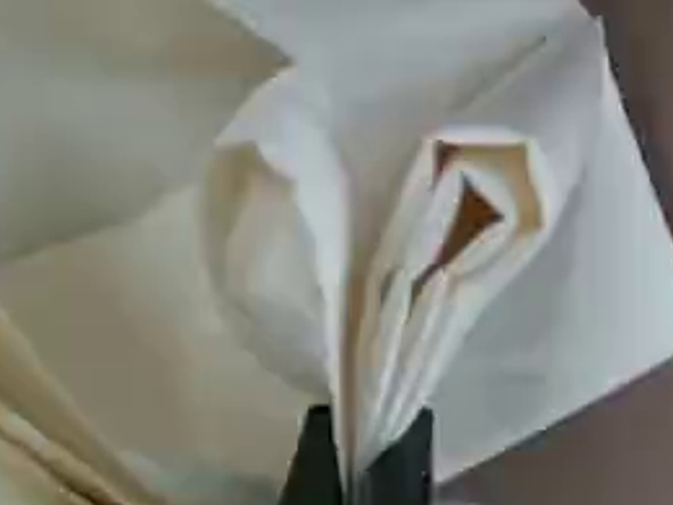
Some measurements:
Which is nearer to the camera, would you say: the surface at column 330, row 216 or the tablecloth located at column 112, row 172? surface at column 330, row 216
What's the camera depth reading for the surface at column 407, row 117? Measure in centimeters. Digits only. 15.7
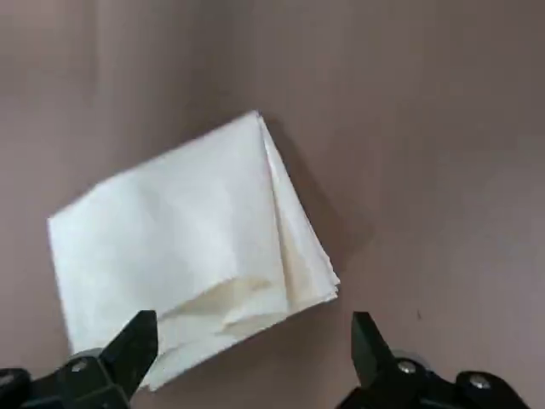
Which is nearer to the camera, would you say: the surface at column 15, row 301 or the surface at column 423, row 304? surface at column 423, row 304
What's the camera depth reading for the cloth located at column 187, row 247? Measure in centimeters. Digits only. 29.6
